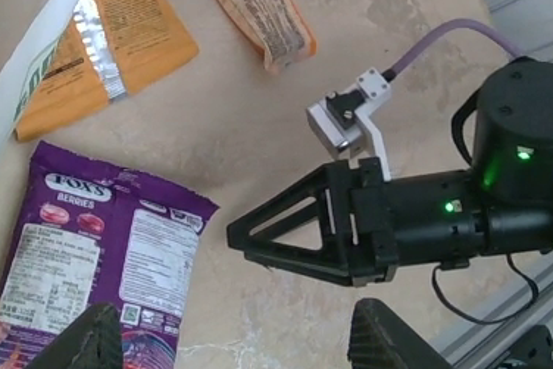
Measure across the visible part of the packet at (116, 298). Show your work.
Real span ≈ 11.6 cm
Edge pixels: (4, 274), (180, 312)
Apparent span = √((180 - 4)² + (312 - 274)²) = 180 px
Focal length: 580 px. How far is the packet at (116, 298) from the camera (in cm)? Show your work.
Depth = focal length · real span / apparent span = 580 · 11.6 / 180 = 37.4 cm
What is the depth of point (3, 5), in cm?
24.3
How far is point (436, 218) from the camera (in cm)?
34.0
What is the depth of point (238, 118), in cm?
48.1
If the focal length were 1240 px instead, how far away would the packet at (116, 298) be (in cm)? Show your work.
Depth = focal length · real span / apparent span = 1240 · 11.6 / 180 = 79.9 cm
